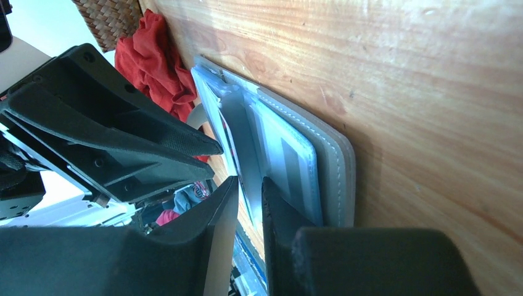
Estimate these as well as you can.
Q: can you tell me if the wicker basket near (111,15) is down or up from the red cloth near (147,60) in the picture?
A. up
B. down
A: A
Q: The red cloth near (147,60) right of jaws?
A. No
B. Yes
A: A
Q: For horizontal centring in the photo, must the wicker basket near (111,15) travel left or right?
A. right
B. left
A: A
